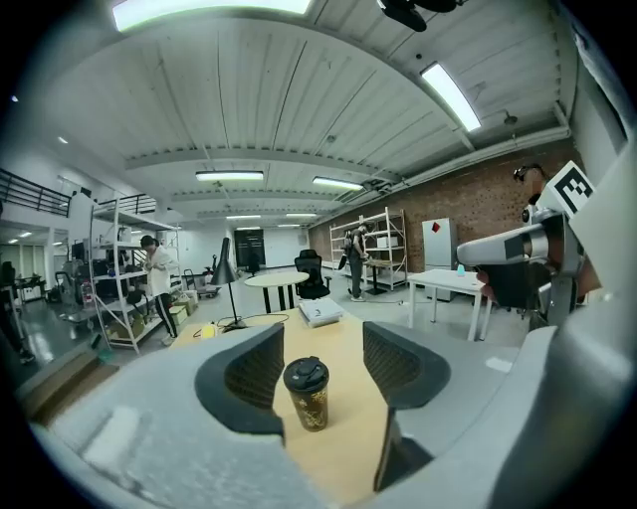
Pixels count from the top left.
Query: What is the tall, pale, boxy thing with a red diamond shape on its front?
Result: A refrigerator or cabinet
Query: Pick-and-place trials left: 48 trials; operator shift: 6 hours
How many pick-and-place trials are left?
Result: 48 trials
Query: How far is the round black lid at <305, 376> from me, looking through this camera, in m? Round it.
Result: ~0.2 m.
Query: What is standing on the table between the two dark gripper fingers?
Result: It is a takeaway-style coffee cup with a lid.
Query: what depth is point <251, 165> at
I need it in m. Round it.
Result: ~2.5 m.
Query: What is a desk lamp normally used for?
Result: Lighting up a work area
